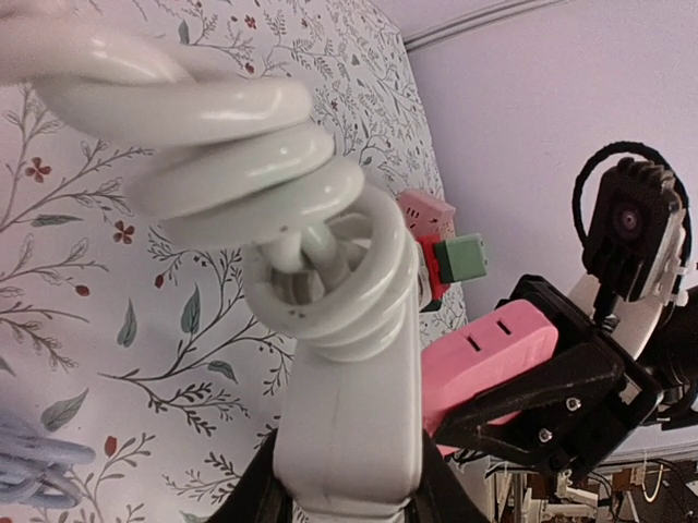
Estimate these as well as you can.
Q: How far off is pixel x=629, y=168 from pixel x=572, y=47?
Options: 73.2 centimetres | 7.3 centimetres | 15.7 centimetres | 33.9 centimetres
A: 73.2 centimetres
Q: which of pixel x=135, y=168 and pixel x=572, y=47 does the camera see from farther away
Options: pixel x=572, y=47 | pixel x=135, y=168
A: pixel x=572, y=47
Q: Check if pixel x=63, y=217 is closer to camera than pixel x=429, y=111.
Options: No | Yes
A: Yes
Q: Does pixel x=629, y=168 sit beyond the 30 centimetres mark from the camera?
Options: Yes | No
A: No
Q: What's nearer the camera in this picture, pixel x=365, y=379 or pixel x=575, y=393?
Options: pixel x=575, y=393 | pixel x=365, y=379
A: pixel x=365, y=379
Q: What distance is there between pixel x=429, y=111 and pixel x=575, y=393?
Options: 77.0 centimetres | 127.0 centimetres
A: 77.0 centimetres
